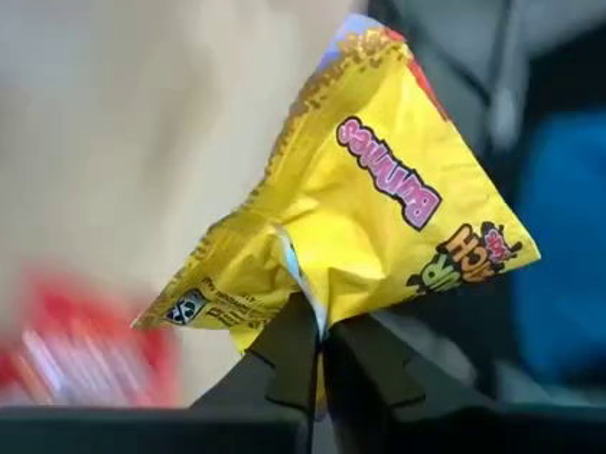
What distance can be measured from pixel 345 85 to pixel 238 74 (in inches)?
9.75

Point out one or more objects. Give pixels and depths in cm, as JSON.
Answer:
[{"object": "yellow candy packet", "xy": [375, 219], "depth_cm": 9.3}]

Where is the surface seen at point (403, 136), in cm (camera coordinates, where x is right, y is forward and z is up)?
(1.9, 9.2, 1.7)

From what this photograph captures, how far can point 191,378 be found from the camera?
0.29m

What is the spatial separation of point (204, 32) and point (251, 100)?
0.175ft

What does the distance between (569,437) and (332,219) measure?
0.07 meters

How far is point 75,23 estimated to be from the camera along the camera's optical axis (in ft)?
0.84

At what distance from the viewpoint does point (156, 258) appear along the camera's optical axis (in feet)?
0.92

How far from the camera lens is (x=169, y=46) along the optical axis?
28.9cm

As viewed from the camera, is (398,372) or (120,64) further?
(120,64)

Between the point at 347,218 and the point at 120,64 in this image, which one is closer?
the point at 347,218

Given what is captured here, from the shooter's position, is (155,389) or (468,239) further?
(155,389)

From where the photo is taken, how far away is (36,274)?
0.784 feet

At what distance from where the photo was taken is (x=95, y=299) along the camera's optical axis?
0.26m

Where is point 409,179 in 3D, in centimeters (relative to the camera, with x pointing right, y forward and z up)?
(2.0, 9.1, 0.9)

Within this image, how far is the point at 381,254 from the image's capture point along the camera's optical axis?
0.09m

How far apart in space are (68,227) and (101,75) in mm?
89

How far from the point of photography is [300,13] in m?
0.36
